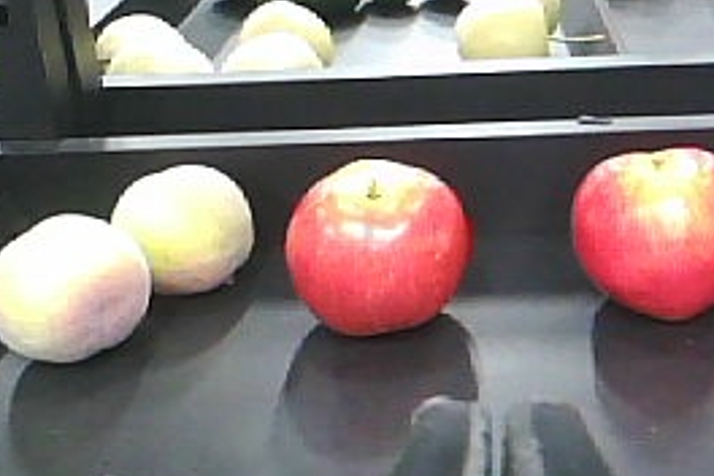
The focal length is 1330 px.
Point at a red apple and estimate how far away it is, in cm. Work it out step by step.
Pixel: (658, 215)
Opposite edges: (655, 152), (673, 319)
Size in pixels = √((673 - 655)² + (319 - 152)²) = 168 px
Real size ≈ 9.0 cm
Distance = focal length × real size / size in pixels = 1330 × 9.0 / 168 = 71.2 cm
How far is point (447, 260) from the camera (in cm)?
70.7
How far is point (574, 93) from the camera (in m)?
0.907
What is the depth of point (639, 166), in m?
0.719
